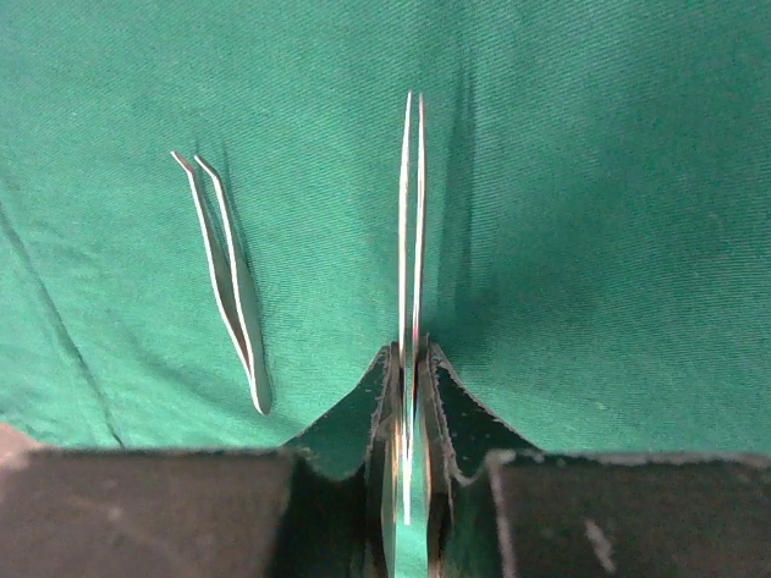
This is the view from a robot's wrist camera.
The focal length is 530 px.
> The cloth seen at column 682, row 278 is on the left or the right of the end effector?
In the photo, the cloth seen at column 682, row 278 is found to the right of the gripper.
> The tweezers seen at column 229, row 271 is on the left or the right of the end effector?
In the photo, the tweezers seen at column 229, row 271 is found to the left of the gripper.
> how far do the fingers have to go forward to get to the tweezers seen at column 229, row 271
Depth-wise, along the approach, the tweezers seen at column 229, row 271 lies in front of the fingers by 0.027 metres.
